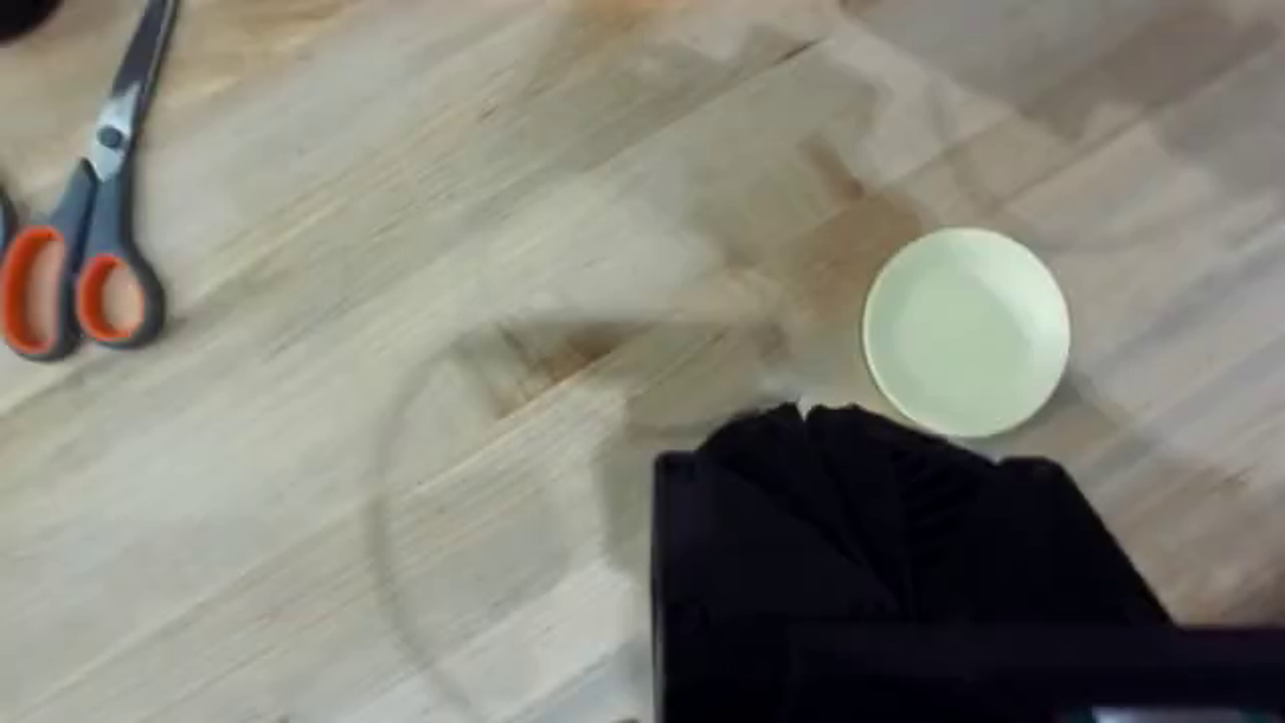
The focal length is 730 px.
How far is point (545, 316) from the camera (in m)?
0.396
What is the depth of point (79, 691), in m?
0.378
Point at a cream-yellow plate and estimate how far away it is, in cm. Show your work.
Pixel: (966, 334)
Opposite edges: (864, 333), (1069, 333)
Size in the image = 1069 - 864 = 205 px
True size ≈ 11.3 cm
Depth = focal length × true size / size in the image = 730 × 11.3 / 205 = 40.2 cm
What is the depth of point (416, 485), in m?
0.389
